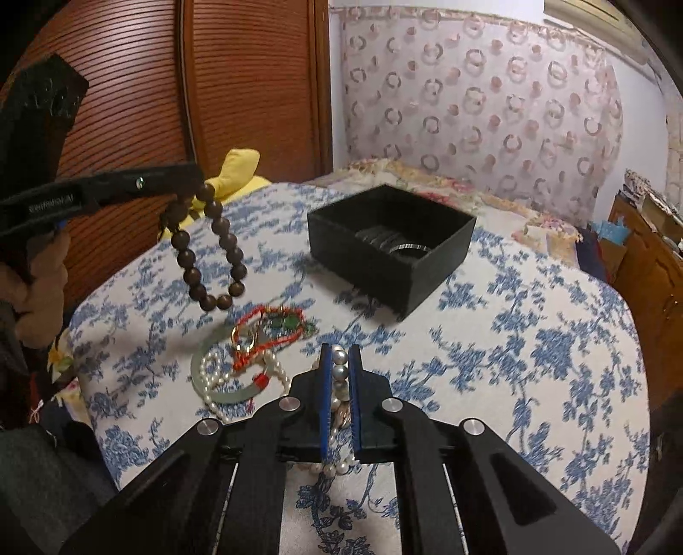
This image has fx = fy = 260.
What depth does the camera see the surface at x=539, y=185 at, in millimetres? About 1452 mm
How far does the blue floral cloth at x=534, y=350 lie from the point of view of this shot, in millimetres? About 182 mm
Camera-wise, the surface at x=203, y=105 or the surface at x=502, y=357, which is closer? The surface at x=502, y=357
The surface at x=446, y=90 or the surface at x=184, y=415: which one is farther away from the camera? The surface at x=446, y=90
